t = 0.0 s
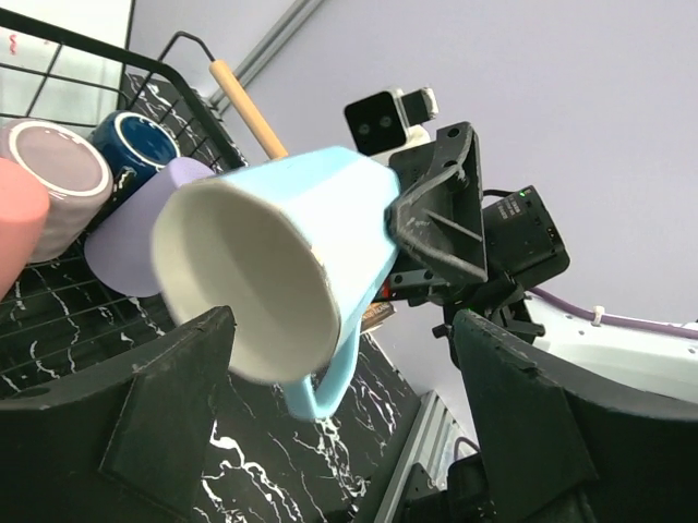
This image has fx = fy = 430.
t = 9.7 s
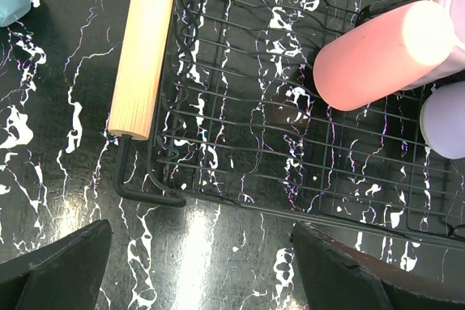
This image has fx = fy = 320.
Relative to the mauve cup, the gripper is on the left.
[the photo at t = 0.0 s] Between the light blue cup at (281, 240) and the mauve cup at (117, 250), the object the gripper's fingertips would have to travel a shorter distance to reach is the light blue cup.
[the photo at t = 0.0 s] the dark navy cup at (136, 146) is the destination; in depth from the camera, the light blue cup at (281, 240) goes farther
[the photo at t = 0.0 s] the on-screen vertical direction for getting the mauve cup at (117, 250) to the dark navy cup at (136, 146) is up
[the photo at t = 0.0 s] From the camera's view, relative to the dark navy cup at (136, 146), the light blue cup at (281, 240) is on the right.
